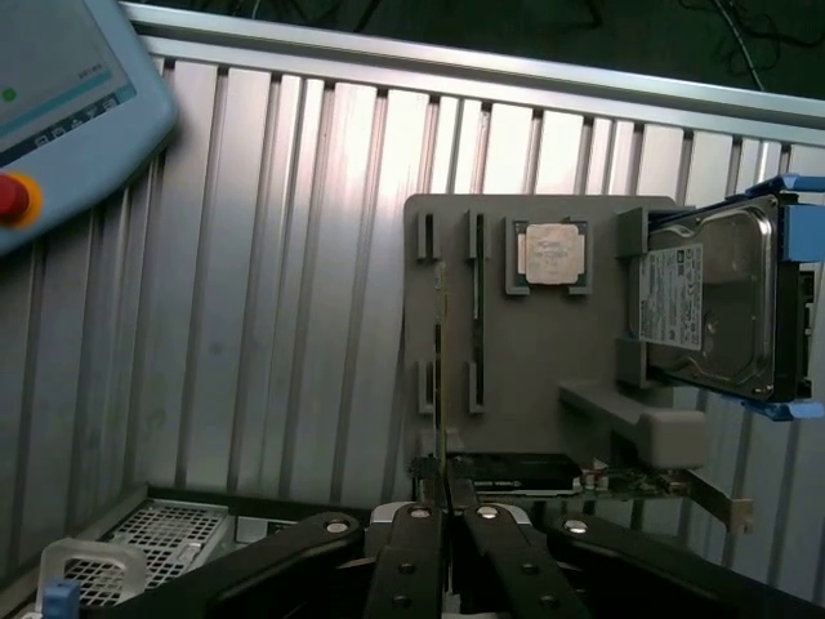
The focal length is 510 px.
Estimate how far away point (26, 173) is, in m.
0.33
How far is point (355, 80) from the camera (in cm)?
37.9
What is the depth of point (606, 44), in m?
1.21
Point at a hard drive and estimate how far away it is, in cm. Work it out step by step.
Position in the image: (723, 303)
Opposite edges: (725, 203), (725, 392)
Span in pixels = 392 − 203 = 189 px
Real span ≈ 10.3 cm
Depth = focal length × real span ÷ span in pixels = 510 × 10.3 ÷ 189 = 27.8 cm
